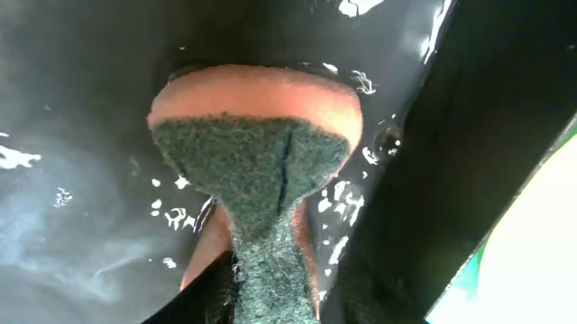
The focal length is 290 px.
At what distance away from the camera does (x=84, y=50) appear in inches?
3.03

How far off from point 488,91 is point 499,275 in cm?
10.8

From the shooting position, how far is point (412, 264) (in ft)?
0.281

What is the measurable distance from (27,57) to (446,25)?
11.3cm

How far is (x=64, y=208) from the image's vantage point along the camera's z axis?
10.4 centimetres

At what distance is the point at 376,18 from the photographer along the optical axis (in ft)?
0.253

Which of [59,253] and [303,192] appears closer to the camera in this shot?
[303,192]

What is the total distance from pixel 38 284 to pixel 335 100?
146 mm

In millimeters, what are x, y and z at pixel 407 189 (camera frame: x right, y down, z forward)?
(36, 8, 90)

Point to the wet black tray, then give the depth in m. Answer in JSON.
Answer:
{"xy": [73, 107], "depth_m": 0.085}

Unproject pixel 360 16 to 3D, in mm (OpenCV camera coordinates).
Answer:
(19, -39, 77)

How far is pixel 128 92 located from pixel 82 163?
32 millimetres

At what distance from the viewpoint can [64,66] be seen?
0.259 ft

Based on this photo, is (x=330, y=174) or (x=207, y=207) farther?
(x=207, y=207)

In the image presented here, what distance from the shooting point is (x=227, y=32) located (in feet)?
0.242

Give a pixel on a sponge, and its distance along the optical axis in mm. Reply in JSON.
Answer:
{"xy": [257, 143], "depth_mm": 65}

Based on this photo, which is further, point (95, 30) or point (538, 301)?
point (538, 301)

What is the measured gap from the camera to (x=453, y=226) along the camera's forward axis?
0.238 ft

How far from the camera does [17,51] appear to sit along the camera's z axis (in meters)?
0.077
